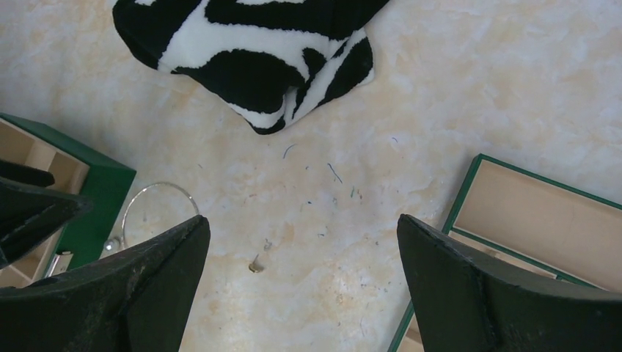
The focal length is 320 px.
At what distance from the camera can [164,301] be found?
10.1 centimetres

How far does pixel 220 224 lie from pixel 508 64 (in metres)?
0.32

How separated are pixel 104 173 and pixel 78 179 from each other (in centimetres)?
2.4

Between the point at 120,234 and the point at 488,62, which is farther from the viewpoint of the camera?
the point at 120,234

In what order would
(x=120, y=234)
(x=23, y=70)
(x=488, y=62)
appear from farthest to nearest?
1. (x=23, y=70)
2. (x=120, y=234)
3. (x=488, y=62)

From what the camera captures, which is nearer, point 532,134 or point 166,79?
point 532,134

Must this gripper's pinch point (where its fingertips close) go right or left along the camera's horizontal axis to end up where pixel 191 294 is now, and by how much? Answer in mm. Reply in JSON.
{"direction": "left", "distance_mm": 43}

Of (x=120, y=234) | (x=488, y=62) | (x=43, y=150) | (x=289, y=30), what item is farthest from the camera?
(x=43, y=150)

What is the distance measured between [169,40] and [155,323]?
0.898ft

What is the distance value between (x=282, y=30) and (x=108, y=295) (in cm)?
24.0

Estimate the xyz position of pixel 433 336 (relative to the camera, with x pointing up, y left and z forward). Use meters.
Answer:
(-0.054, -0.042, 0.107)

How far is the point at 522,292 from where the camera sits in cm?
6.4

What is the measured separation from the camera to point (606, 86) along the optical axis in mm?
267

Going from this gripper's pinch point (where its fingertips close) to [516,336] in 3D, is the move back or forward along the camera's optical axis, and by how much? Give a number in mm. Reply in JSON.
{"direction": "back", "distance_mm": 84}

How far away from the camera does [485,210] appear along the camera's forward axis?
278mm

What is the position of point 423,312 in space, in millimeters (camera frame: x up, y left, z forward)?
(-49, -41, 116)

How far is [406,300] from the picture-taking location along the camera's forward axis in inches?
11.28

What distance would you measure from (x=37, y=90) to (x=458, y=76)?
532 millimetres

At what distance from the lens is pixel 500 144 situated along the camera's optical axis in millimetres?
282

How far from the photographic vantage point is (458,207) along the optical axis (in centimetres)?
26.5

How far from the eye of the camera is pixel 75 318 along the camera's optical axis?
0.205ft

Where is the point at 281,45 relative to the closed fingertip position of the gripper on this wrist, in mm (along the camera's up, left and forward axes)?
(129, 20, 108)

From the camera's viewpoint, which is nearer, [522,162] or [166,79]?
[522,162]

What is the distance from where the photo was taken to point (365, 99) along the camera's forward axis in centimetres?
31.7

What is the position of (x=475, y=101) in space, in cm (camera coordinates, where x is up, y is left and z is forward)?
(7.1, -15.2, 29.1)

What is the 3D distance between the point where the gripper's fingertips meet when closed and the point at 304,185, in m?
0.17

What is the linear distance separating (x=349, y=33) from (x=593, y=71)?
0.21 meters
